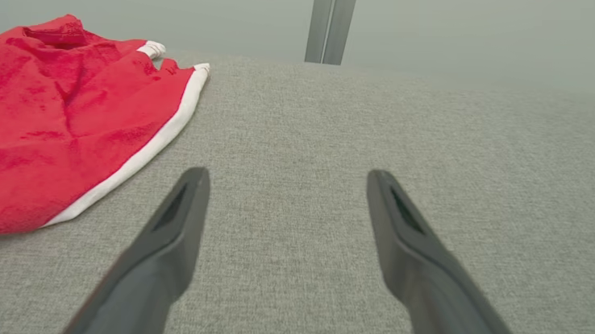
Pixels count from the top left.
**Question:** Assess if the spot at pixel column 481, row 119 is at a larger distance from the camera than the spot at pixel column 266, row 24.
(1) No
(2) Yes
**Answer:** 1

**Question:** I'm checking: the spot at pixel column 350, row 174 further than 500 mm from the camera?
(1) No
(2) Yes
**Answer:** 1

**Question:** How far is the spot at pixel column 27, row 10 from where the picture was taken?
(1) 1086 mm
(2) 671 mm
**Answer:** 2

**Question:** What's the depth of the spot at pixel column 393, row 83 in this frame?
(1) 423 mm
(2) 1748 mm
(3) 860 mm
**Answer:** 1

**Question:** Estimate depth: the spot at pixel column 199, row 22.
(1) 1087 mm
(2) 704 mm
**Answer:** 2

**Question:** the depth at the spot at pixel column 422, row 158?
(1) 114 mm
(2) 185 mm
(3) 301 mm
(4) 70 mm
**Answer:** 3

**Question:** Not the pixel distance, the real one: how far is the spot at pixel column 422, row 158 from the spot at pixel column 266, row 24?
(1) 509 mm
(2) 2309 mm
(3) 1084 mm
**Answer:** 1

